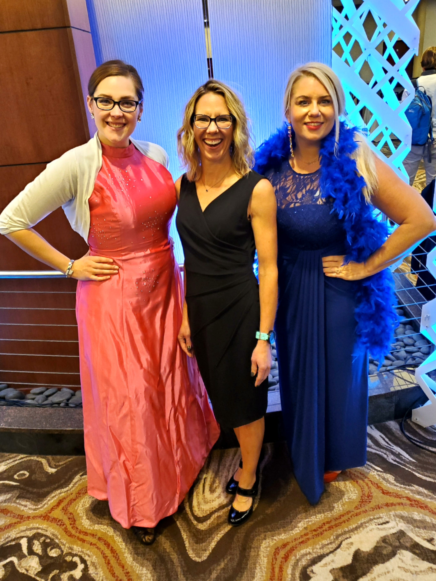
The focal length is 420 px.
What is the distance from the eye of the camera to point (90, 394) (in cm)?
167

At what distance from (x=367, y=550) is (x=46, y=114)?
2.35 metres

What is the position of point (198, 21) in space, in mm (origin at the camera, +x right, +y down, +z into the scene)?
(-98, -1380, 2158)

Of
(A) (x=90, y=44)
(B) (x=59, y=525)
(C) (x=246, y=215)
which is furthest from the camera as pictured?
(A) (x=90, y=44)

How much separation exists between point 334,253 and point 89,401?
1.11 m

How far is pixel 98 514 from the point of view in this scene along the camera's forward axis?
5.88 ft

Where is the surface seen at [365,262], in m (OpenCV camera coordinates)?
(0.54, -0.10, 1.54)

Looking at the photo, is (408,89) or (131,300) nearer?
(131,300)

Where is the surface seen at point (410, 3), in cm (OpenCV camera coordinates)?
(89, -133, 195)

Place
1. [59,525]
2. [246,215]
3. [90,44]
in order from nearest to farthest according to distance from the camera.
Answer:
[246,215] → [59,525] → [90,44]

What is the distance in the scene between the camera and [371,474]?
1887 mm

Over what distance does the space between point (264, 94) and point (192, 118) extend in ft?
3.74

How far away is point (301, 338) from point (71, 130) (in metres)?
1.52

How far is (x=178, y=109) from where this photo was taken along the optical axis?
2301mm

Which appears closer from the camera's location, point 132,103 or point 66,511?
point 132,103

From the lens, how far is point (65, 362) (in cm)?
265

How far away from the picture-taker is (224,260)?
1.42 m

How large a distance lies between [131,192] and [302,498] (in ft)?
4.70

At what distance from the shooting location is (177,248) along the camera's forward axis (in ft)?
8.37

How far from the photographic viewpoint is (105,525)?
1.74m

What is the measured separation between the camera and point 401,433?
6.93 ft

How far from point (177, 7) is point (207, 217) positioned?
1409mm

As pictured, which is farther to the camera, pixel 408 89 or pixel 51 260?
pixel 408 89
